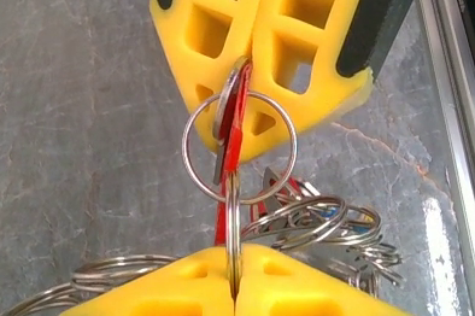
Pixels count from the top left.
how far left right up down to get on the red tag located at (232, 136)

Left: 1 millimetre, then up: 22 millimetres

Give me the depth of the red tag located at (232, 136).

About 97 millimetres

